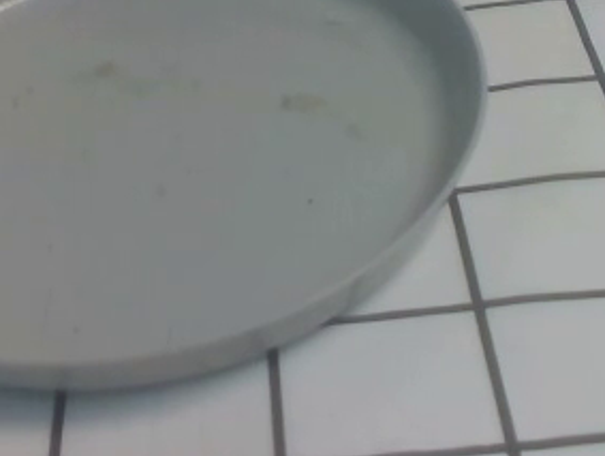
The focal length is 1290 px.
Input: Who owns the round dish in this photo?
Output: The photo can't tell.
Input: Find the difference in distance from the camera, the grey plate at (x=122, y=138) versus pixel (x=364, y=452). Report lengths in centimetres. No need to be exact. Reply in plain English.
Output: The distance from the camera to the grey plate at (x=122, y=138) exceeds that to pixel (x=364, y=452) by 8cm.
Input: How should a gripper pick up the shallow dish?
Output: Grip it by its raised rim and keep it level while lifting.
Input: Pixel (x=396, y=73) or pixel (x=379, y=290): which one is farther away from the camera? Reply in plain English.
Output: When pixel (x=396, y=73) and pixel (x=379, y=290) are compared by camera distance, the farther is pixel (x=396, y=73).
Input: How far off is pixel (x=402, y=230) from whoever took this picture in centimetres? No need to be exact. Reply in plain English.
Output: The distance from the camera to pixel (x=402, y=230) is 32cm.
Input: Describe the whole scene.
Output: A shallow, rounded grey dish with a raised rim fills much of the view, partly cut off by the edge of the photo. It holds no objects, though a few faint smudges and specks mark its inside. It rests on a white surface with a grid of dark grey lines.
